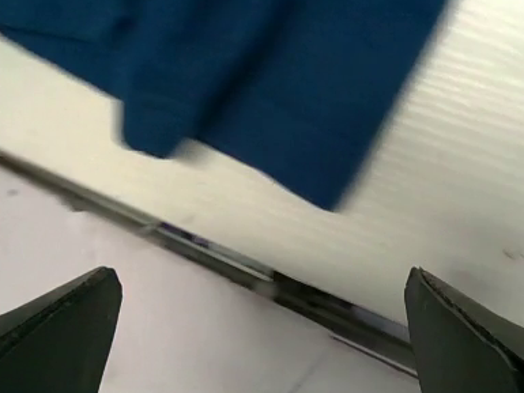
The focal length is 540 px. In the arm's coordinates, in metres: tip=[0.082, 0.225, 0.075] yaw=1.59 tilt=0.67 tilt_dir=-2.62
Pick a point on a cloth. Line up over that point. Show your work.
Cloth: at (255, 25)
Going straight down, the gripper lands at: (326, 223)
Offset right in the picture ≈ -0.023 m
Offset up in the picture ≈ 0.070 m
Picture right, in the arm's axes = (cos(yaw), sin(yaw)) = (cos(1.59), sin(1.59)) = (-0.019, 1.000)
Picture up, in the arm's axes = (-sin(yaw), cos(yaw)) = (-1.000, -0.019)
Move = offset right × picture right + offset up × picture up = -0.023 × (-0.019, 1.000) + 0.070 × (-1.000, -0.019) = (-0.070, -0.024) m
New position = tip + move = (0.082, 0.225) + (-0.070, -0.024) = (0.012, 0.201) m
Length of the move = √((-0.070)² + (-0.024)²) = 0.074 m
Already lined up (within 0.02 m)? 0.074 ≥ 0.02, so no
